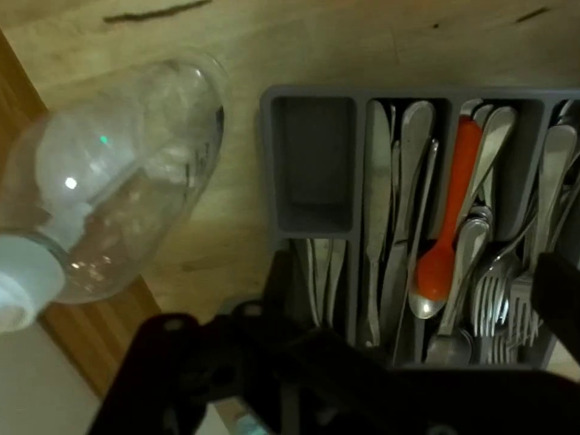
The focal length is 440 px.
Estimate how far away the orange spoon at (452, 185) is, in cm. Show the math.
Real size ≈ 15.8 cm
Endpoints: (429, 299), (466, 117)
Size in pixels = √((466 − 429)² + (299 − 117)²) = 186 px
Depth = focal length × real size / size in pixels = 440 × 15.8 / 186 = 37.4 cm
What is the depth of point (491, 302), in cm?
40.0
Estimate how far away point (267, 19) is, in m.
0.313
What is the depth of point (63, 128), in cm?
17.9
